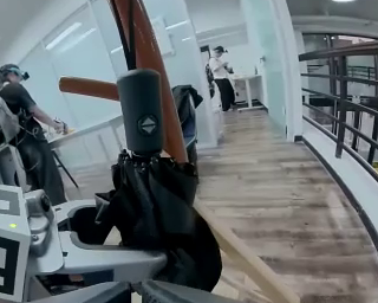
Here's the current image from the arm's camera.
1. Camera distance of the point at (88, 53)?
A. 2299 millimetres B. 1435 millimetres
A
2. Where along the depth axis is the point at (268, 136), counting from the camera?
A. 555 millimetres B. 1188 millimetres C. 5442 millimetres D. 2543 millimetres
D
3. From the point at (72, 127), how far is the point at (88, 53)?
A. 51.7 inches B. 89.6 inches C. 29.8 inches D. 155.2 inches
A
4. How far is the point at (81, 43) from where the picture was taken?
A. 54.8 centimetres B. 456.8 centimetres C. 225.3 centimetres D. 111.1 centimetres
C
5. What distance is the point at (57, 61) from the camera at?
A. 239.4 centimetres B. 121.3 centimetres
A
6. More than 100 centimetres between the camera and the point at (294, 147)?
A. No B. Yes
B
